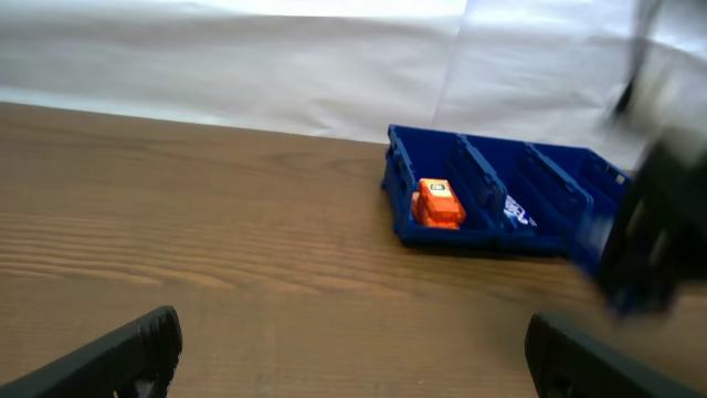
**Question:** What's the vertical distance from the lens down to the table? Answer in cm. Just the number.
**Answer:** 24.5

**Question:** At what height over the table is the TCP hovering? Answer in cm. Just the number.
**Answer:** 16.3

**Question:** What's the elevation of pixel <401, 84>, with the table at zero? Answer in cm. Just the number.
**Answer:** 10.6

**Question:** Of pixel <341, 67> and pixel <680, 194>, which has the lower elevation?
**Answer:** pixel <341, 67>

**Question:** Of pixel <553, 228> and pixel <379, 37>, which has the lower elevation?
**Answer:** pixel <553, 228>

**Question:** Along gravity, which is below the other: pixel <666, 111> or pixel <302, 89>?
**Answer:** pixel <302, 89>

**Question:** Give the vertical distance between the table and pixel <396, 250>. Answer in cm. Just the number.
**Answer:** 0.0

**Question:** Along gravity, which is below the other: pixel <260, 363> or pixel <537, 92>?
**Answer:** pixel <260, 363>

